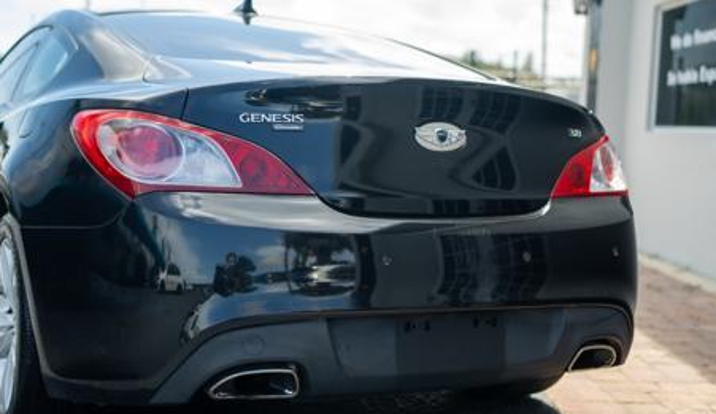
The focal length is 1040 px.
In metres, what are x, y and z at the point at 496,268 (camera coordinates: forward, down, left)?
(3.02, 0.18, -0.40)

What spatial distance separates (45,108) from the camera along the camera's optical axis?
11.2ft

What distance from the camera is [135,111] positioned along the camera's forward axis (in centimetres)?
290

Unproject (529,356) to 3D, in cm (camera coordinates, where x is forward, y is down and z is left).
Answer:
(312, 44, -51)

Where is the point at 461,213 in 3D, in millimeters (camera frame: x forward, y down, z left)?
(3023, 19, -297)

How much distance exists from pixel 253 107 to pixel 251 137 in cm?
10

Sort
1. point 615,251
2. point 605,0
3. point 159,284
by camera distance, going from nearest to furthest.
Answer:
point 159,284 < point 615,251 < point 605,0

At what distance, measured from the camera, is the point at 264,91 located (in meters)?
2.95

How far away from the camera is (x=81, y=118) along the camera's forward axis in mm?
3042

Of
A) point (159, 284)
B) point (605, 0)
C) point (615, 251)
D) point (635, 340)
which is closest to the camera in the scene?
point (159, 284)

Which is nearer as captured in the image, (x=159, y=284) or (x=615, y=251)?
(x=159, y=284)

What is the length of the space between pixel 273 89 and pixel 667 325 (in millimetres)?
3903

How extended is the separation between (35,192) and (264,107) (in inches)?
31.5

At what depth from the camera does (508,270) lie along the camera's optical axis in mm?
3040

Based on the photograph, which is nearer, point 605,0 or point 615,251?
point 615,251

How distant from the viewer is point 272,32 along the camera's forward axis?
402 centimetres

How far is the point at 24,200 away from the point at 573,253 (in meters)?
1.70

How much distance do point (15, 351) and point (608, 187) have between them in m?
1.97

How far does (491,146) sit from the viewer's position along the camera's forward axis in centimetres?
315

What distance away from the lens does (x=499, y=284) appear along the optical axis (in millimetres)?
3016

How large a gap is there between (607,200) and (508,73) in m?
16.6

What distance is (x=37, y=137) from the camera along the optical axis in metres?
3.34

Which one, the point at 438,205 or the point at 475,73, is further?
the point at 475,73
